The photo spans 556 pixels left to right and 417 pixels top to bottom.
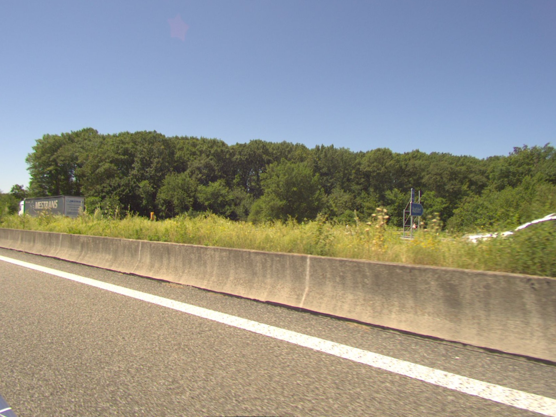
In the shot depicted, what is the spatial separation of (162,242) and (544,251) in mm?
6462

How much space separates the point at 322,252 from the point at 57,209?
46.2 metres

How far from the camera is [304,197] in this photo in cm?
5197

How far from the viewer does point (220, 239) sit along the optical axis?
7403 mm

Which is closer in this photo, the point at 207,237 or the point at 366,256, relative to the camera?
the point at 366,256

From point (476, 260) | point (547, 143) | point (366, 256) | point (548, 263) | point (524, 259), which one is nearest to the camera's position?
point (548, 263)

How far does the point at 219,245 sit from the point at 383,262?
3.33 meters

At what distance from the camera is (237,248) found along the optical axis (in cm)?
668

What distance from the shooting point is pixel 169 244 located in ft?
23.2

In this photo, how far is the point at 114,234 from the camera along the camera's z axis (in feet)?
29.2

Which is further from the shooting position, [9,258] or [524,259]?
[9,258]

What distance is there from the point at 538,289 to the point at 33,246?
44.8 ft

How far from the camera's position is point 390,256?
5.17m

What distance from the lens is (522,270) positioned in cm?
400

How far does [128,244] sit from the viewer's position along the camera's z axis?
802 centimetres

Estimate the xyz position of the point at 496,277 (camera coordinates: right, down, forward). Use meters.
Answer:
(2.31, 0.71, 3.88)

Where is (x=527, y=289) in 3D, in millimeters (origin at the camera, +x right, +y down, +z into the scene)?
(2517, 799, 3732)

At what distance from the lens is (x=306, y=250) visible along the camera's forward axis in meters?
5.63

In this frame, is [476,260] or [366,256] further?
[366,256]

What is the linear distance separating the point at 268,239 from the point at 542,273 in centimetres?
445

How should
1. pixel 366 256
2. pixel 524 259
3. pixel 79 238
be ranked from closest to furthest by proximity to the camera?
pixel 524 259 → pixel 366 256 → pixel 79 238

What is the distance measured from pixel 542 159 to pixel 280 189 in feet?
147

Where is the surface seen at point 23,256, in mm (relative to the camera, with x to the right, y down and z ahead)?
(-8596, 1567, 11065)
